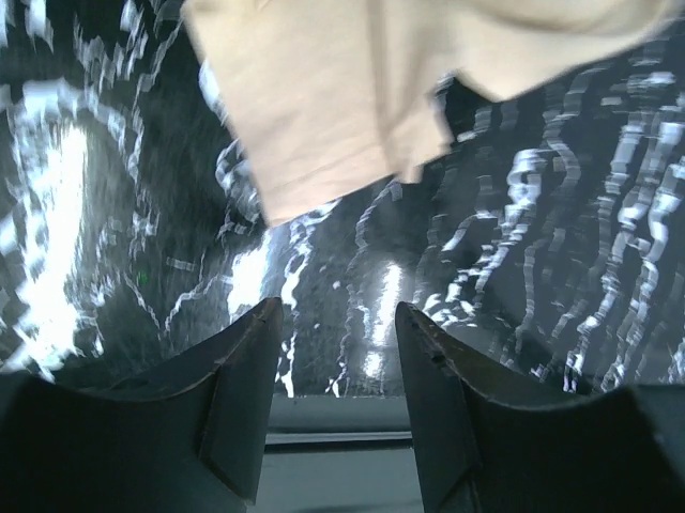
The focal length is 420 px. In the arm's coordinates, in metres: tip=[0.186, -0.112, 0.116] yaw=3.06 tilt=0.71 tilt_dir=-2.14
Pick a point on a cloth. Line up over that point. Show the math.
Cloth: at (326, 82)
Spot straight below the gripper: (270, 248)
Error right in the picture: about 0.035 m
Error up in the picture: about 0.095 m
Picture right, in the arm's axes = (cos(yaw), sin(yaw)) = (cos(3.06), sin(3.06)) = (-0.997, 0.082)
Picture up, in the arm's axes = (-sin(yaw), cos(yaw)) = (-0.082, -0.997)
Move = error right * picture right + error up * picture up = 0.035 * (-0.997, 0.082) + 0.095 * (-0.082, -0.997) = (-0.043, -0.092) m
Goal = tip + move = (0.186, -0.112) + (-0.043, -0.092) = (0.143, -0.204) m
Distance to move = sqrt((-0.043)^2 + (-0.092)^2) = 0.102 m
Lined up before the move (within 0.02 m)? 0.102 >= 0.02, so no
